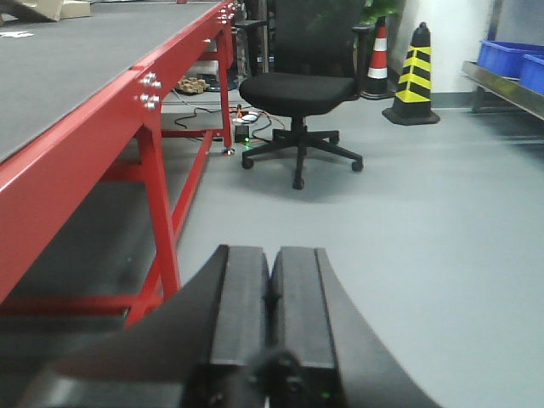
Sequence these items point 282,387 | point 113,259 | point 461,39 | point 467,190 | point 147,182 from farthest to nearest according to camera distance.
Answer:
1. point 461,39
2. point 467,190
3. point 113,259
4. point 147,182
5. point 282,387

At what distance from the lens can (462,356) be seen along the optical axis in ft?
3.815

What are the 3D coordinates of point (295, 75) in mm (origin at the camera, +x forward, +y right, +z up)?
(2149, 161, 542)

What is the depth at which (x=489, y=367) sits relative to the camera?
113.3 cm

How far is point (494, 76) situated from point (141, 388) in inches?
110.45

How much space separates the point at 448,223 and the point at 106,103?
1.473m

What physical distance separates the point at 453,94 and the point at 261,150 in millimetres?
1616

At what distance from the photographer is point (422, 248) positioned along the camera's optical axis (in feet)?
5.215

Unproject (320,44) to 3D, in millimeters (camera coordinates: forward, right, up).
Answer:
(2129, 280, 686)

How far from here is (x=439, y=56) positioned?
289.4 centimetres

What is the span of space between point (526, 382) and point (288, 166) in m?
1.399

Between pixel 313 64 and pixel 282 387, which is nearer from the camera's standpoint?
pixel 282 387

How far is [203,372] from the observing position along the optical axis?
0.074 meters

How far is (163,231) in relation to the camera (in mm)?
1050

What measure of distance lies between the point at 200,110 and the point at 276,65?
0.918m

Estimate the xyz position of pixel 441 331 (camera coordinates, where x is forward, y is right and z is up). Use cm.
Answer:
(123.9, 50.9, -42.4)

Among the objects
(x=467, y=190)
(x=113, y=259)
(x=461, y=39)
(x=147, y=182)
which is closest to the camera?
(x=147, y=182)

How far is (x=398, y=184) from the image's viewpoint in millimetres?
2032

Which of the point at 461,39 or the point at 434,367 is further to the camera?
the point at 461,39

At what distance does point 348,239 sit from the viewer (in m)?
1.645

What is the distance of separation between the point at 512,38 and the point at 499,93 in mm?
765

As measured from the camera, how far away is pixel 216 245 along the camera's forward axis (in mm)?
1622

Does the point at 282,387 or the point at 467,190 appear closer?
the point at 282,387
